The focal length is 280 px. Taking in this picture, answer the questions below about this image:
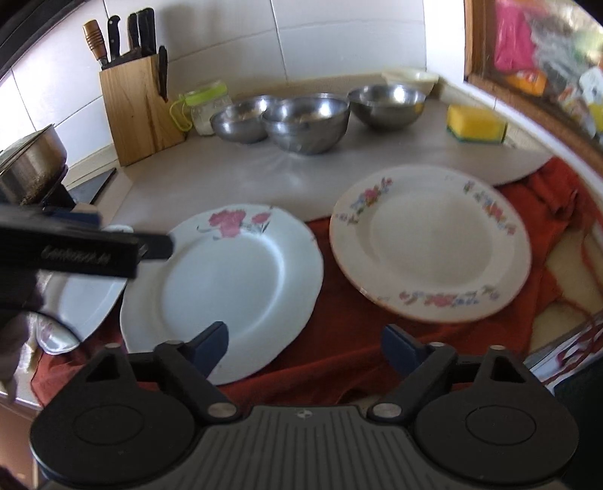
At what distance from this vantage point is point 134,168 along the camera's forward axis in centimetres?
45.8

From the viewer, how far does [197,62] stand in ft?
1.416

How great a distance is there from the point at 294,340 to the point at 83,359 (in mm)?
199

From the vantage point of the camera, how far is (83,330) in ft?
0.657

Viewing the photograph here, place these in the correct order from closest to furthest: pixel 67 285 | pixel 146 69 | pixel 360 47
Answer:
pixel 67 285
pixel 146 69
pixel 360 47

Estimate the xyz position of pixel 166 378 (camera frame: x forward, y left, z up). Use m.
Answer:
(0.072, 0.041, -0.035)

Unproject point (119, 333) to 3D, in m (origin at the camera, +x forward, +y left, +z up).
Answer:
(0.202, 0.163, -0.063)

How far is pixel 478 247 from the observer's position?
199 millimetres

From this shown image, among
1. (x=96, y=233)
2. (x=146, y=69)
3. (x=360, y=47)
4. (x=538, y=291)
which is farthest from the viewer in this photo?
(x=360, y=47)

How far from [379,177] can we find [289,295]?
15.0 centimetres

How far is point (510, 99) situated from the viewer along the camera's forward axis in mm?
279

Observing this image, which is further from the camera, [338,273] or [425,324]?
[338,273]

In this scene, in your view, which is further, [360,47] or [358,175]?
[360,47]

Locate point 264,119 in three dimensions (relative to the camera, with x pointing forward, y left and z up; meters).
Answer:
(0.305, 0.049, 0.171)

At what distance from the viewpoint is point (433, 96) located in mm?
469

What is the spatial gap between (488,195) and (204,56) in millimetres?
552

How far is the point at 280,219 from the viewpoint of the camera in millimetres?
244

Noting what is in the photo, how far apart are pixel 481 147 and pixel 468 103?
138mm

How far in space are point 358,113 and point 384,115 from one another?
41mm

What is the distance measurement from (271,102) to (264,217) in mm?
261

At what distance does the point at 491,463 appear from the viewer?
3.4 centimetres

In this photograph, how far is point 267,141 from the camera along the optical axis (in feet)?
1.302

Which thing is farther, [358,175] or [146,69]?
[146,69]
